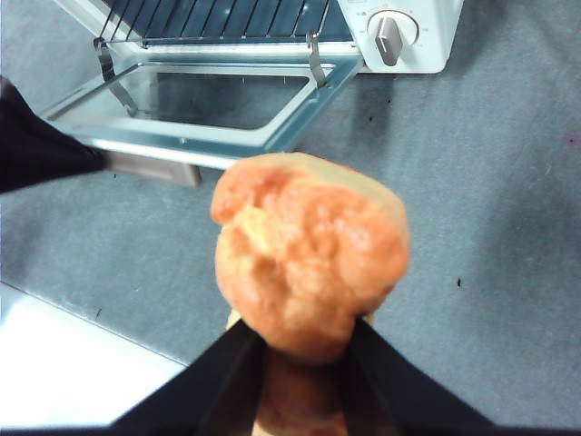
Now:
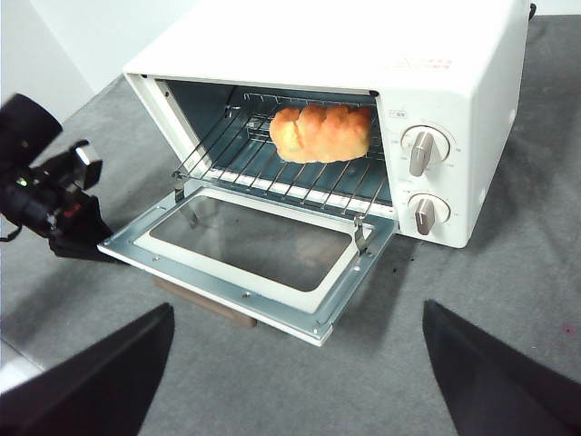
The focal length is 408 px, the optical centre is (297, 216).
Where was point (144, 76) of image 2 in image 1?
out of view
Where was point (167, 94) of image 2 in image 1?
out of view
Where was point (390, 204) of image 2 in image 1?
[351, 38]
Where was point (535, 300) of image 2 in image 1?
[531, 114]
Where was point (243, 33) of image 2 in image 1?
out of view
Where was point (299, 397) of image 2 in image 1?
hidden
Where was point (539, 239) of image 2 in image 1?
[534, 39]
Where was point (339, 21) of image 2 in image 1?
out of view
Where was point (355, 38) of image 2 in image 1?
out of view
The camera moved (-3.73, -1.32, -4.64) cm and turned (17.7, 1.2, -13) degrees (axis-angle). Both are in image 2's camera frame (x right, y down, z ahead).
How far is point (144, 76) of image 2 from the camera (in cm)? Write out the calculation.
In image 1: out of view, so can't triangulate
Estimated depth ~ 43.9 cm
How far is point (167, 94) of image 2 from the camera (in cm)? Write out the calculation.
In image 1: out of view, so can't triangulate
Estimated depth ~ 46.6 cm
